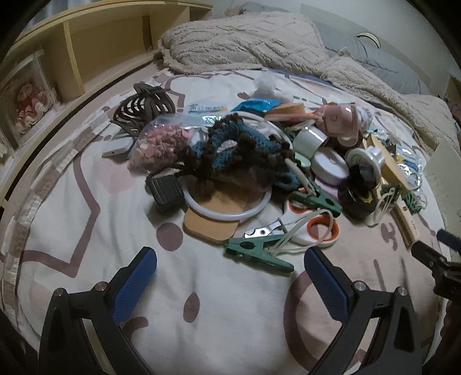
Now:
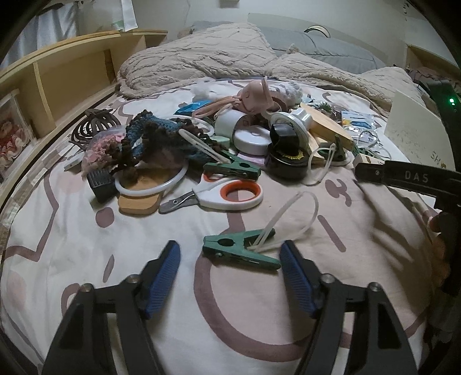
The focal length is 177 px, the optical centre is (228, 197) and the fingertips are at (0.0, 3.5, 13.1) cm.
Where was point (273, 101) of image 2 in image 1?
[357, 133]
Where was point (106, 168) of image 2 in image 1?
[167, 169]
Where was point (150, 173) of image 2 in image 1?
[227, 189]
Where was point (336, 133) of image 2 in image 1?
[400, 182]
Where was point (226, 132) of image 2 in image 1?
[306, 151]
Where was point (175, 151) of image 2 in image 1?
[262, 173]
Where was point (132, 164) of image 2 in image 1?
[209, 176]
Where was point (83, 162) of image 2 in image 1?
[133, 154]
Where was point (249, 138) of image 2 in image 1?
[328, 166]
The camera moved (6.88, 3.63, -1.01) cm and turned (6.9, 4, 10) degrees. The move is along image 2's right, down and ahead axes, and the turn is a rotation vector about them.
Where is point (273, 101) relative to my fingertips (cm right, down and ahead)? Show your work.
Match in image 1: (357, 133)
Lens distortion: too large to triangulate
Estimated depth: about 19.4 cm
Right of the camera: about 5.6 cm
Down from the camera: about -12.1 cm
Offset = (right, down, depth) - fingertips = (5.6, -12.1, 19.4) - (0.0, 3.5, 13.1) = (5.6, -15.6, 6.3) cm
Between the fingers? no
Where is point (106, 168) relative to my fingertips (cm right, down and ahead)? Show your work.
Match in image 1: (167, 169)
Lens distortion: too large to triangulate
Estimated depth: about 16.4 cm
Right of the camera: about -13.9 cm
Down from the camera: about -3.3 cm
Offset = (right, down, depth) - fingertips = (-13.9, -3.3, 16.4) - (0.0, 3.5, 13.1) = (-13.9, -6.8, 3.3) cm
Between the fingers? no
